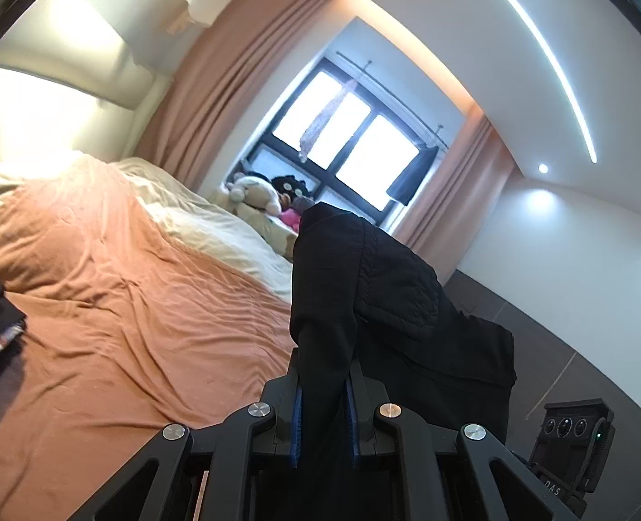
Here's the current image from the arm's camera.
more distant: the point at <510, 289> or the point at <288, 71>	The point at <510, 289>.
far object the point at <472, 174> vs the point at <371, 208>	The point at <371, 208>.
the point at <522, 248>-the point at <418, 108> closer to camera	The point at <522, 248>.
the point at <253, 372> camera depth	0.7m.
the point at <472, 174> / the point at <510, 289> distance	0.9m.
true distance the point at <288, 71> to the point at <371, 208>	1.7m.
